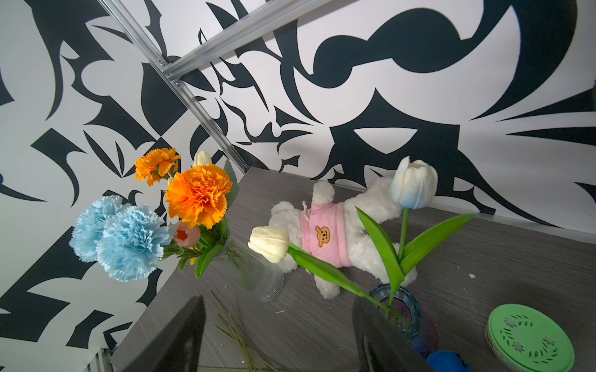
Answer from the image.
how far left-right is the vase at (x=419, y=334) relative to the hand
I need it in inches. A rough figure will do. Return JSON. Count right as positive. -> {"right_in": 6}
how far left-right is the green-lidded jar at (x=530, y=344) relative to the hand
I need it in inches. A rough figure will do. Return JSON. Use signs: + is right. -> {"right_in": 11}
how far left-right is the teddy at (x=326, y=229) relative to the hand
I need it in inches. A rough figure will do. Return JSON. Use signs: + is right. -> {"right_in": 3}
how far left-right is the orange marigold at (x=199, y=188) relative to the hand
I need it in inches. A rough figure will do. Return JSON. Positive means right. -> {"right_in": -4}
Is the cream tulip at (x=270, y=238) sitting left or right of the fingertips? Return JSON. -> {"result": "left"}
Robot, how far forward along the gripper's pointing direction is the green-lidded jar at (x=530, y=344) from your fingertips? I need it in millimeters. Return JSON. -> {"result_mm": 82}
